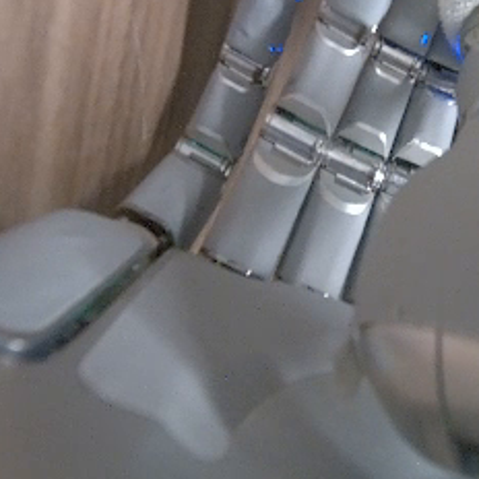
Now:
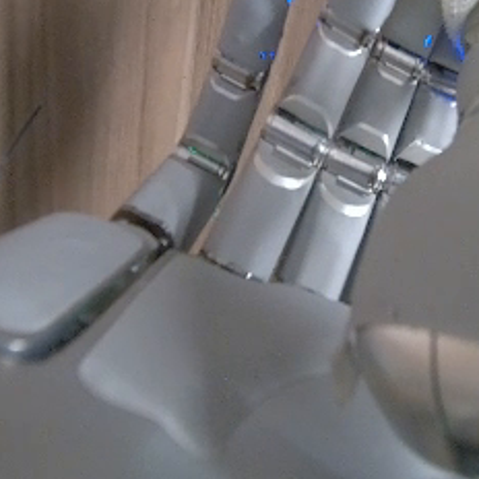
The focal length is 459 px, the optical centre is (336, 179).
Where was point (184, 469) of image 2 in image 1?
moved
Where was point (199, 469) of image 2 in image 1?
moved
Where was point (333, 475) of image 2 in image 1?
moved
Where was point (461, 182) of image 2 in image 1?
moved
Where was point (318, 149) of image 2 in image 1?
moved
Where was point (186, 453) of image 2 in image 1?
moved
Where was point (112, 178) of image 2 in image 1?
hidden
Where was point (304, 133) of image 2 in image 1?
moved
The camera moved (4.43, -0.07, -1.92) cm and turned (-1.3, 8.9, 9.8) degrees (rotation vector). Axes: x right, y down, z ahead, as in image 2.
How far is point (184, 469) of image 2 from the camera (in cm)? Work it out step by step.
Match in image 1: it moved, so can't triangulate
Depth by eye ≈ 5.2 cm
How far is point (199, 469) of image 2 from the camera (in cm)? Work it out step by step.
Match in image 1: it moved, so can't triangulate
Depth by eye ≈ 5.2 cm
